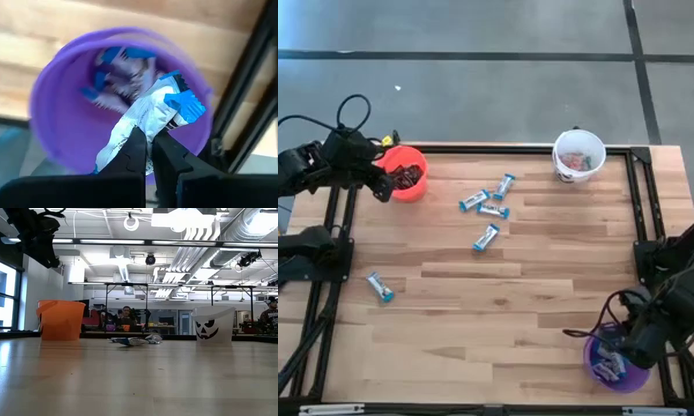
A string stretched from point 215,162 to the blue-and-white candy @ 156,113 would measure 219 mm.
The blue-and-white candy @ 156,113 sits 94 mm from the camera.
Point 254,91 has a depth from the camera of 263 mm.
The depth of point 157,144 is 84 mm.
